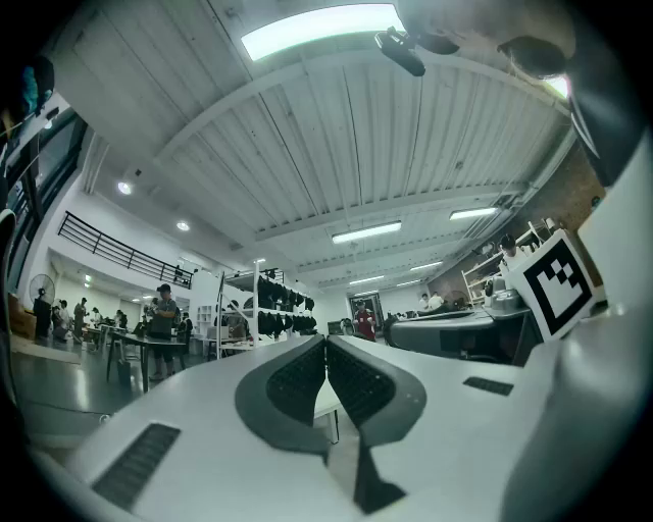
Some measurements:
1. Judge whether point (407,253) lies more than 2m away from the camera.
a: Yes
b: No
a
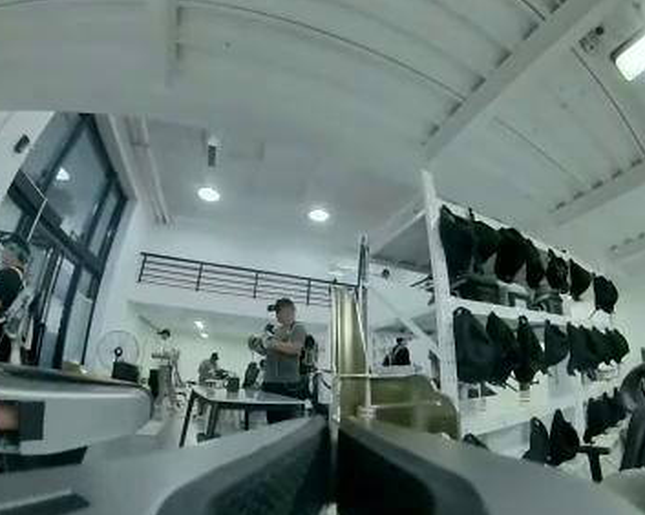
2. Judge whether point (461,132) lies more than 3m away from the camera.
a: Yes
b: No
b
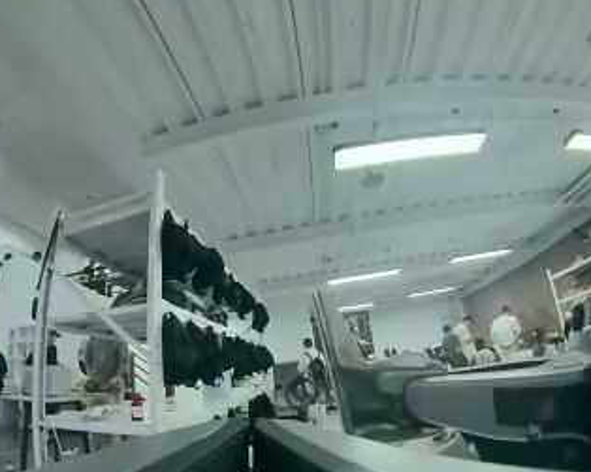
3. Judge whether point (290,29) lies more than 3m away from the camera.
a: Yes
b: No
b
